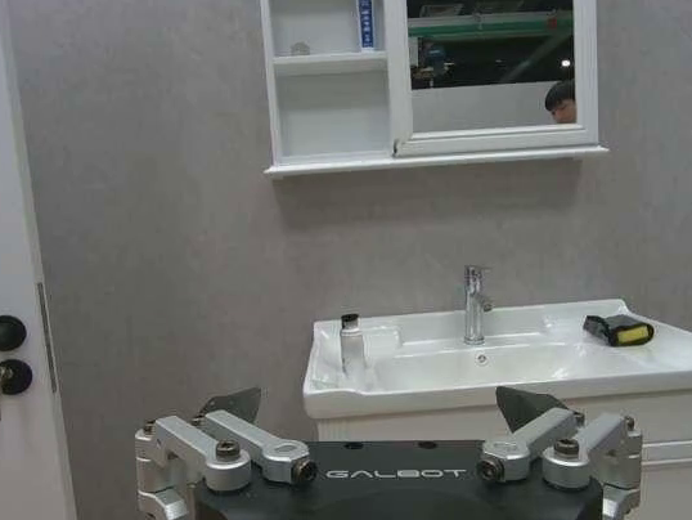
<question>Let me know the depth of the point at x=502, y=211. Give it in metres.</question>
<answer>1.291 metres</answer>
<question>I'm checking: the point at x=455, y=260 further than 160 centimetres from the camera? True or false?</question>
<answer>false</answer>
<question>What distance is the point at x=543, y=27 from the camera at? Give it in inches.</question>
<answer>46.1 inches</answer>
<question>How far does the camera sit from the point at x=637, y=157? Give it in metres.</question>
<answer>1.289 metres</answer>
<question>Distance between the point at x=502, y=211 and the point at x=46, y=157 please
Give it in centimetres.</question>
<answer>114.5 centimetres</answer>
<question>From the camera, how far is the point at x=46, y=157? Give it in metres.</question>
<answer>1.257 metres</answer>
